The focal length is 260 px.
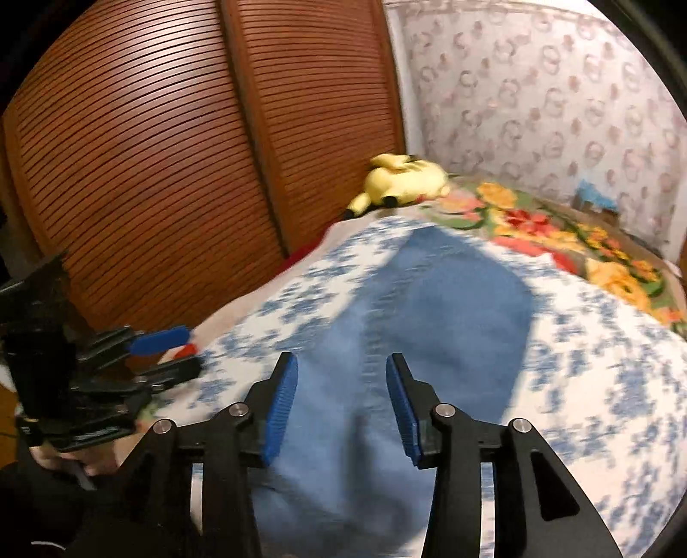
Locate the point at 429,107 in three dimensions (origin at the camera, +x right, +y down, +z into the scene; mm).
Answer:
(618, -1362, 1534)

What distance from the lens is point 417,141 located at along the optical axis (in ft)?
5.882

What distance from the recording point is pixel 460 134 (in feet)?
5.018

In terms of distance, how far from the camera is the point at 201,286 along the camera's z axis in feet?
2.313

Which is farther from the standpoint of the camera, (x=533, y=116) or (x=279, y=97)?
(x=533, y=116)

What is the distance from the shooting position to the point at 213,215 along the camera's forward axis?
2.161 ft

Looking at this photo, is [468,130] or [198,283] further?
[468,130]

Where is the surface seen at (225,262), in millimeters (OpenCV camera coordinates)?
(-351, -95, 744)

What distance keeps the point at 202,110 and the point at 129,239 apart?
375mm

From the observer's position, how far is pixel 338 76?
699mm

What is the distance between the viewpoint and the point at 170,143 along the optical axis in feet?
1.580

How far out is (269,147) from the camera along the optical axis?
65.8 centimetres

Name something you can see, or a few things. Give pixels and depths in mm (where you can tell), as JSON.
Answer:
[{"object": "slatted wooden doors", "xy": [172, 150], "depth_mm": 496}, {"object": "pants", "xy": [434, 309]}]

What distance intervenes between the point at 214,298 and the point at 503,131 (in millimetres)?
1890

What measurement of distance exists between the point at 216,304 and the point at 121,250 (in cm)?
34.7

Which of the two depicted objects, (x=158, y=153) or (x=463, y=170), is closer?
(x=158, y=153)

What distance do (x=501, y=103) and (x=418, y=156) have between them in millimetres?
824

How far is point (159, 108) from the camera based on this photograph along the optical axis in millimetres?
413
